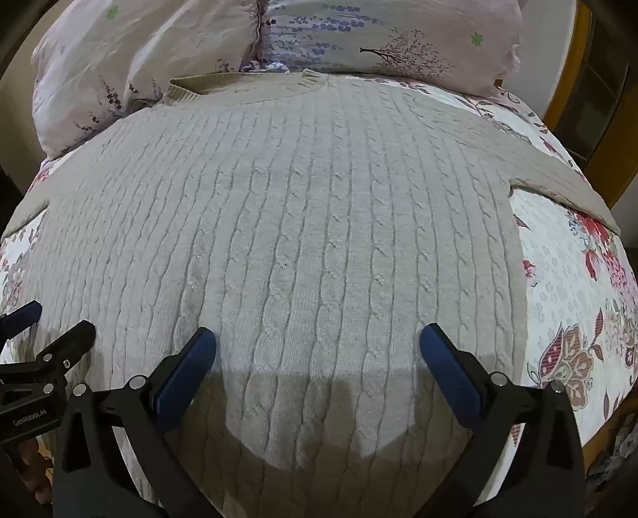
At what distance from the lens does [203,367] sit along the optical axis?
10.0 cm

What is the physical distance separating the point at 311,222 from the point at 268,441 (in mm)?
129

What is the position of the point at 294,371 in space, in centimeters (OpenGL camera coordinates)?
(-1.1, -5.4, -11.3)

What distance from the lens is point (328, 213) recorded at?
0.510ft

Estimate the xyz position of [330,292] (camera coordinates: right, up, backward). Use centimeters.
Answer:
(0.8, -1.7, -13.2)

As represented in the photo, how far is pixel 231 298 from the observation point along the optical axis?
131 mm

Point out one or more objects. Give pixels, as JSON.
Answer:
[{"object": "bedspread", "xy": [566, 287]}]

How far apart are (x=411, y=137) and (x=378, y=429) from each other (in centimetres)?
23.1

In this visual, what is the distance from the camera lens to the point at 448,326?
0.399 feet

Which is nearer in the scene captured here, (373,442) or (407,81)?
(373,442)

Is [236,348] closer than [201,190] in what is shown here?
Yes

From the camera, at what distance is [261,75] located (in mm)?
249

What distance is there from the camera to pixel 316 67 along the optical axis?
258 millimetres

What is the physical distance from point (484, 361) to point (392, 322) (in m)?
0.064

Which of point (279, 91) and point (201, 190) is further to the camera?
point (279, 91)

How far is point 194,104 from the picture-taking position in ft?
0.772

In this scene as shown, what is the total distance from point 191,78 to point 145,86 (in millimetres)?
77

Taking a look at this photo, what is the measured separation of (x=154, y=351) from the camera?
114mm
